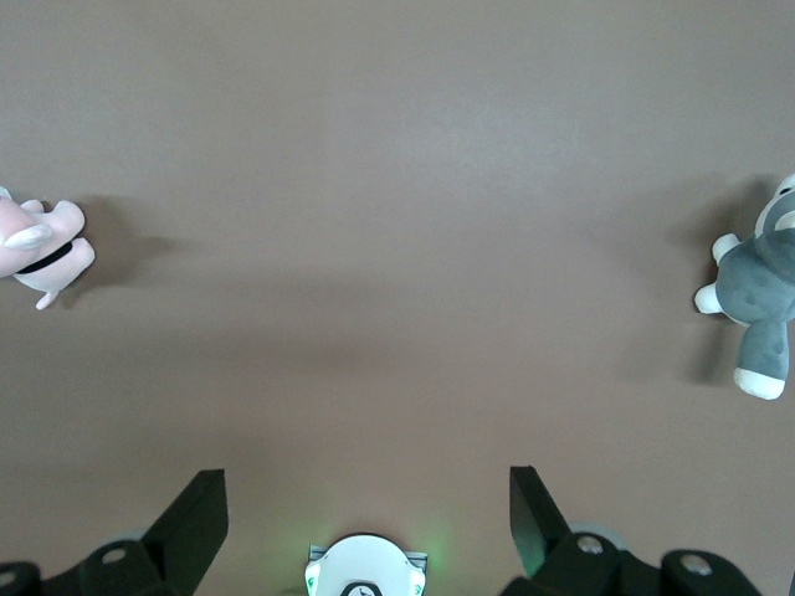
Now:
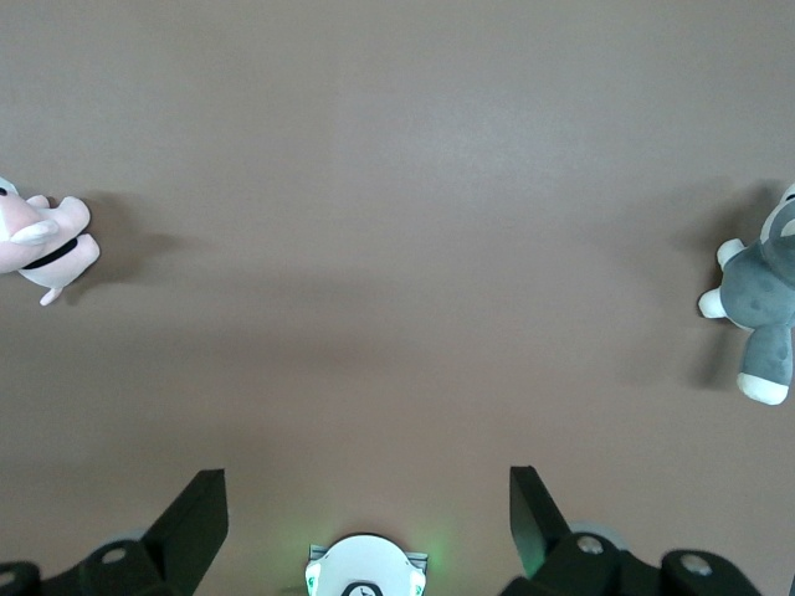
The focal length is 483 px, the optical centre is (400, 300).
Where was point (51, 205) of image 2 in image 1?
[45, 209]
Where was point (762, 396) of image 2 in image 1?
[758, 391]
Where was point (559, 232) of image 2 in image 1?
[554, 230]
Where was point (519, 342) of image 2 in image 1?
[515, 340]
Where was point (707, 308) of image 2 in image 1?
[703, 304]
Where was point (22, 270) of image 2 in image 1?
[17, 274]
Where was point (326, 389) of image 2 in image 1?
[322, 389]
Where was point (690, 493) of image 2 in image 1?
[688, 489]
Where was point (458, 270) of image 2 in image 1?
[453, 268]
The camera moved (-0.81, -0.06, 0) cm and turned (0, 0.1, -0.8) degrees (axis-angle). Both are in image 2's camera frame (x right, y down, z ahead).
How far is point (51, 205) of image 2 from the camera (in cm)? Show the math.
Match in image 1: (45, 209)
Lens distortion: small
Without the rotation = (45, 209) rotated by (0, -0.1, 0.8) degrees = (45, 204)
Parallax in x = 45 - 51 = -6 px, too small to triangulate
Depth by eye ≈ 65.1 cm
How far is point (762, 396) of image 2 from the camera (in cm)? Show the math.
Match in image 1: (758, 391)
Lens distortion: small
Without the rotation = (758, 391) rotated by (0, -0.1, 0.8) degrees = (755, 396)
Parallax in x = 755 - 762 = -7 px, too small to triangulate
Depth by eye ≈ 58.9 cm
